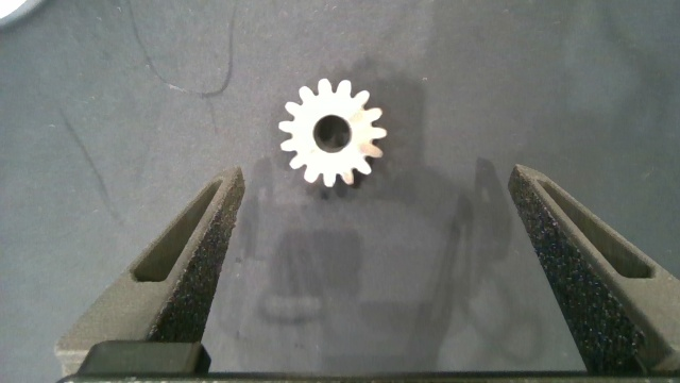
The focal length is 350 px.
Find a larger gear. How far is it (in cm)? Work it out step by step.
Location: (332, 128)
Edges: (327, 79), (337, 174)
Apparent span = √((337 - 327)² + (174 - 79)²) = 96 px
Real span ≈ 3.7 cm
Distance = focal length × real span / apparent span = 350 × 3.7 / 96 = 13.5 cm
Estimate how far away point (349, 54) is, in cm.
15.2
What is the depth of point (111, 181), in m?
0.171
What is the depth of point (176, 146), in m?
0.166
